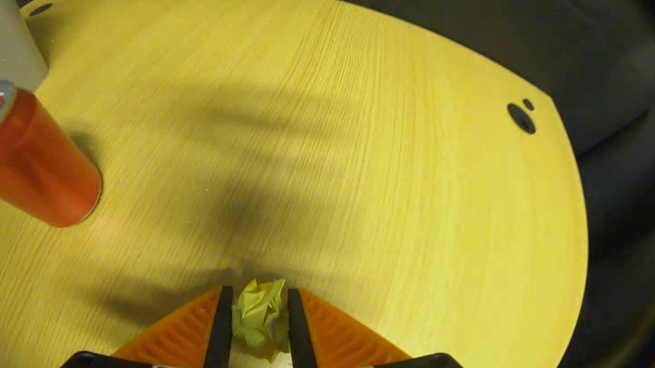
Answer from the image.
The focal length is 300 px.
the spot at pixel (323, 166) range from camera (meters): 0.213
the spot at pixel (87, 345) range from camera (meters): 0.104
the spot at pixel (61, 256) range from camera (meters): 0.123
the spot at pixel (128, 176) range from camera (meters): 0.164
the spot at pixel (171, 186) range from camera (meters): 0.171
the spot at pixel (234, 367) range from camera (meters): 0.132
